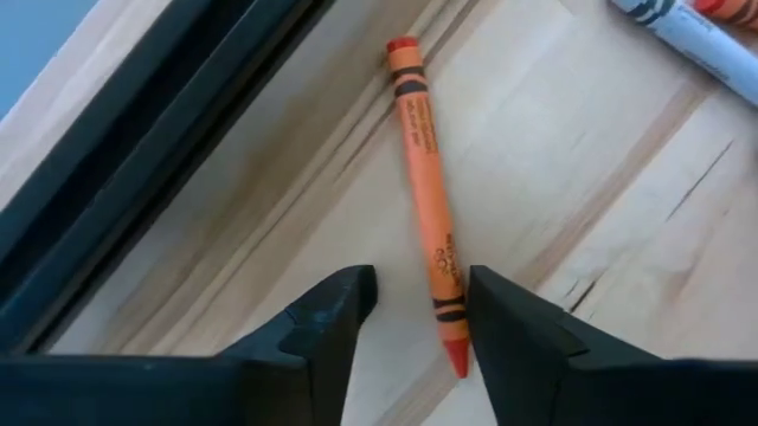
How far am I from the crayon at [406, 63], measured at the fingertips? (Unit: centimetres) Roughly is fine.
6
